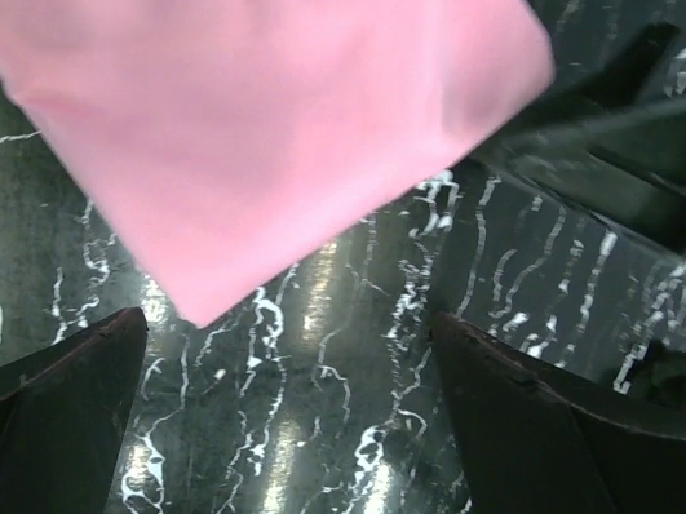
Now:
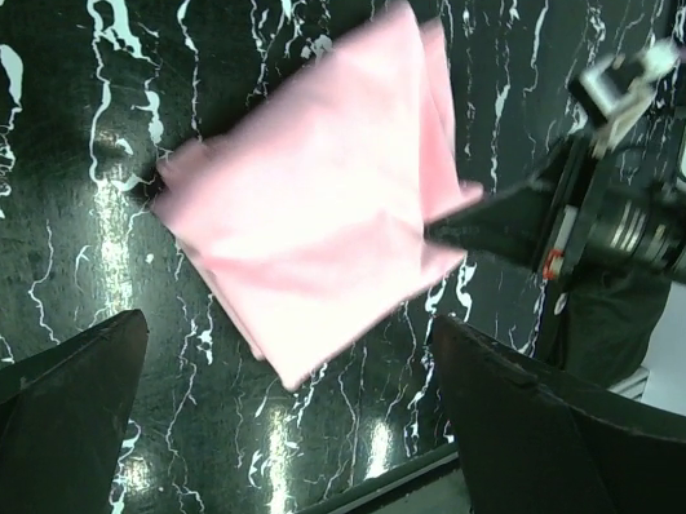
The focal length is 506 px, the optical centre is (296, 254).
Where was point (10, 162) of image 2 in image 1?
[104, 275]
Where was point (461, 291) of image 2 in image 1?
hidden
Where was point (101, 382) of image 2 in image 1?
on the gripper
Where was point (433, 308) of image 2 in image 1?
hidden
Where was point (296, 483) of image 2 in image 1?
out of view
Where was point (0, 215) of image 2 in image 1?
[83, 324]
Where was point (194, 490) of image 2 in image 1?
out of view
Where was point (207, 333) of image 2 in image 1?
[260, 447]
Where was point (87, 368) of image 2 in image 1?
on the gripper
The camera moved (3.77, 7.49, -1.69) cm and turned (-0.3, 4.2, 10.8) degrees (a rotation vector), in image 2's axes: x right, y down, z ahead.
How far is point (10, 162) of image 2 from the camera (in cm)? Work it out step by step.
Same point in image 1: (104, 275)
Lens distortion: small
Without the rotation = (104, 275) rotated by (0.3, -4.2, -10.8) degrees = (68, 313)
Disparity in y = 313 - 162 = 151 px
Pixels from centre = 313 - 254 = 59 px
Depth = (focal length · move down - pixels from centre · move ahead) / disparity = (506 · 7.49 - 59 · (-1.69)) / 151 = (3789.94 - (-99.71)) / 151 = 3889.65 / 151 = 25.8 cm
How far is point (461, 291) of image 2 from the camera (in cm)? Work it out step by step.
Same point in image 1: hidden, so can't triangulate
Depth by eye ≈ 47.9 cm
